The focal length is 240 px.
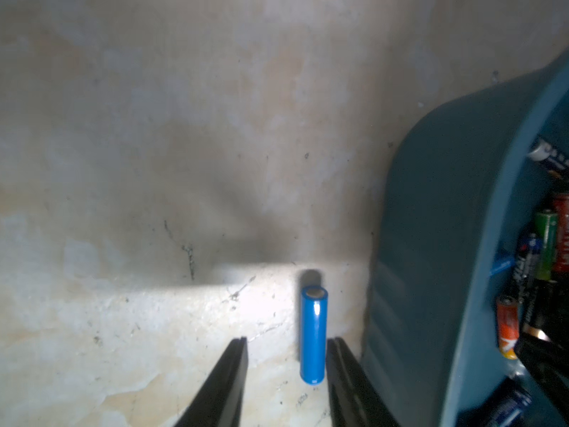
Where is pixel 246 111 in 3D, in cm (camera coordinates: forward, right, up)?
(10.4, -1.6, 4.1)

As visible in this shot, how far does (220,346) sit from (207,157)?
0.296 ft

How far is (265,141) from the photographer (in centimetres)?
10.8

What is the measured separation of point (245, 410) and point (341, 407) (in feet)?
0.285

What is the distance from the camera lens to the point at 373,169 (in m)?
0.120

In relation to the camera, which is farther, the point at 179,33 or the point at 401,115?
the point at 401,115

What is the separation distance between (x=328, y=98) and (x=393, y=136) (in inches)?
1.52

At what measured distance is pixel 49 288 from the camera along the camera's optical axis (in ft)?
0.348

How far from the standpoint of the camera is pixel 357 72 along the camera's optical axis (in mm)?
109

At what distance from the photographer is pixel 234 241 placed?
11.6 cm

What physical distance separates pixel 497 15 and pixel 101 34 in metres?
0.178

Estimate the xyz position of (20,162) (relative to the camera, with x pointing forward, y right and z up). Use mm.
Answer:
(94, -100, 18)

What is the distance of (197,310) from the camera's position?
0.120 m

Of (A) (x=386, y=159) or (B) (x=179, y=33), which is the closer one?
(B) (x=179, y=33)

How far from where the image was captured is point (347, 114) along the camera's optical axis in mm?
112

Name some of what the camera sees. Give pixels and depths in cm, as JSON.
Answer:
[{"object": "blue battery", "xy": [314, 332], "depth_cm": 12.1}]

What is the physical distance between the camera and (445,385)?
7.1 centimetres

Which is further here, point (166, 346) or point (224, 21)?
point (166, 346)
